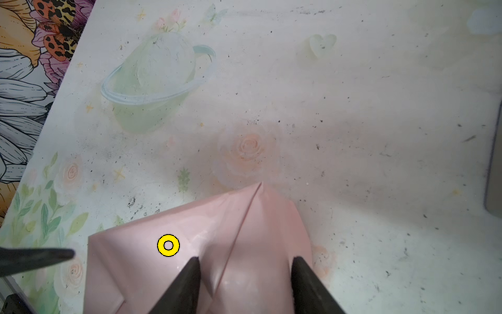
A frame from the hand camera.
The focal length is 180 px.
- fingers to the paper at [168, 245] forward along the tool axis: 0.01 m.
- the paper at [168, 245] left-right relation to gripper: Left.
